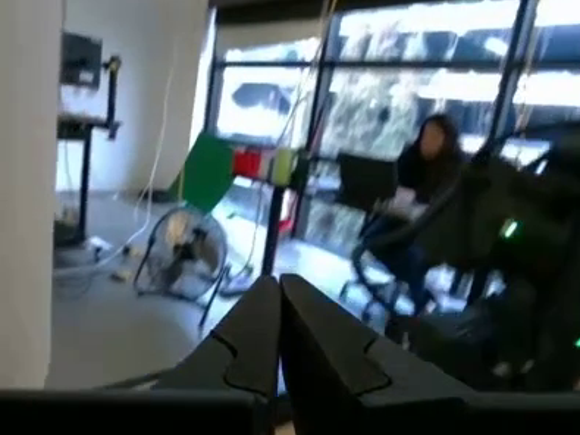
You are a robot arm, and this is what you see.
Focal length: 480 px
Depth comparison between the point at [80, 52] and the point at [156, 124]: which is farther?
the point at [156, 124]
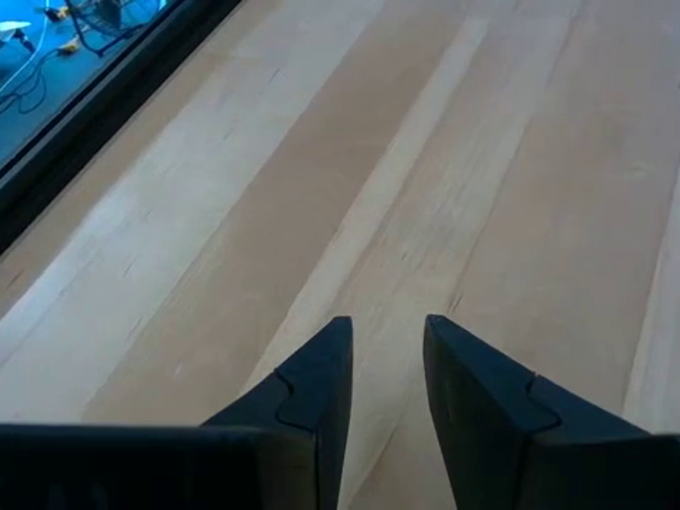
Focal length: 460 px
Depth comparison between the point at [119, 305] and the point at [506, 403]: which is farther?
the point at [119, 305]
